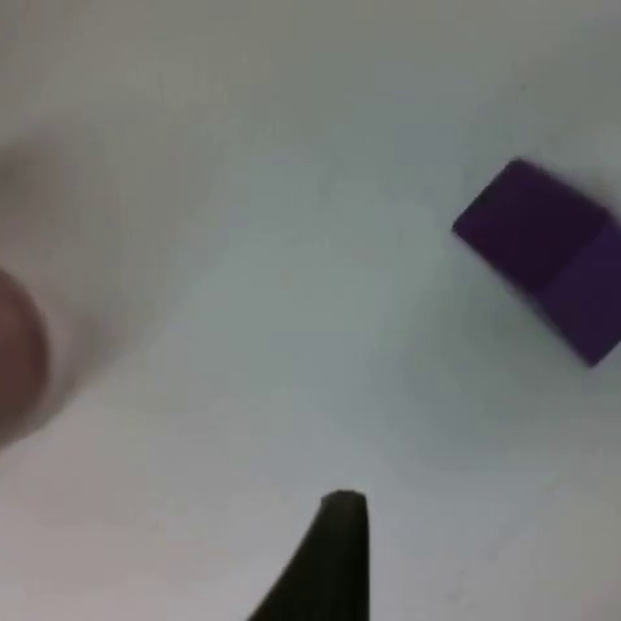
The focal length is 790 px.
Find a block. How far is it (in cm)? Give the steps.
Location: (547, 238)
Edge pixels: (524, 293), (606, 211)
Apparent size = √((606 - 524)² + (293 - 211)²) = 116 px
Actual size ≈ 3.3 cm
Depth = focal length × actual size / apparent size = 790 × 3.3 / 116 = 22.5 cm
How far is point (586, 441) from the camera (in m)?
0.238
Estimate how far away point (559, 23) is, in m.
0.244
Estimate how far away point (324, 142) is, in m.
0.246
